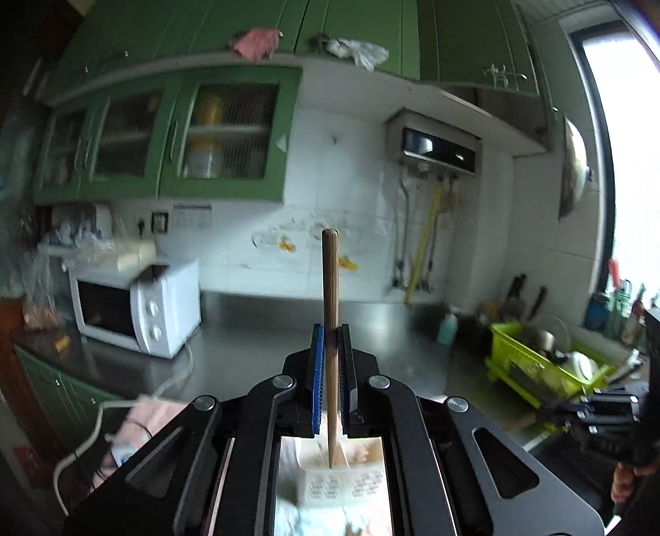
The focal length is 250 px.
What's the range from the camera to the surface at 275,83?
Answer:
About 55.7 centimeters.
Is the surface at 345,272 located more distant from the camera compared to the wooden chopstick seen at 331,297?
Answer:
Yep.
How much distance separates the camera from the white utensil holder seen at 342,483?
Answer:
About 24.9 centimeters.
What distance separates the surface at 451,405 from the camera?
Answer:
About 6.2 centimeters.
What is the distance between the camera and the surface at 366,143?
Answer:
About 94.5 centimeters.
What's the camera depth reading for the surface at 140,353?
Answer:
About 58.4 centimeters.
